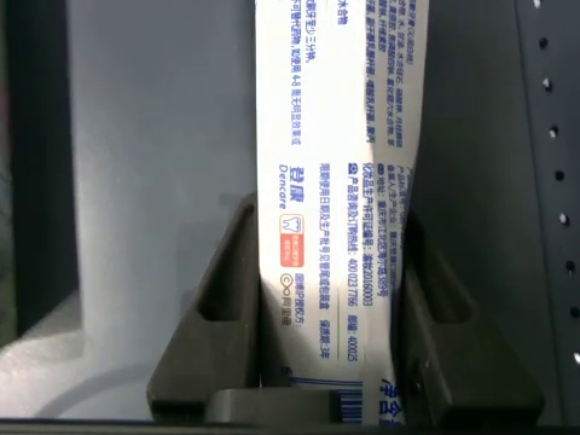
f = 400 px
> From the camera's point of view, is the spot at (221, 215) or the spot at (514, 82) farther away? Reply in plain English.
From the camera's viewpoint, the farther of the spot at (514, 82) and the spot at (221, 215) is the spot at (514, 82).
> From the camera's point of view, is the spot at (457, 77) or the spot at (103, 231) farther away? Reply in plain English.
From the camera's viewpoint, the farther of the spot at (103, 231) and the spot at (457, 77) is the spot at (457, 77).
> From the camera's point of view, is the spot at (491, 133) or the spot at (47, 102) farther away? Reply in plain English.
From the camera's viewpoint, the farther of the spot at (47, 102) and the spot at (491, 133) is the spot at (491, 133).
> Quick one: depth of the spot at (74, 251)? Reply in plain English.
Seen from the camera, the spot at (74, 251) lies at a depth of 0.147 metres.
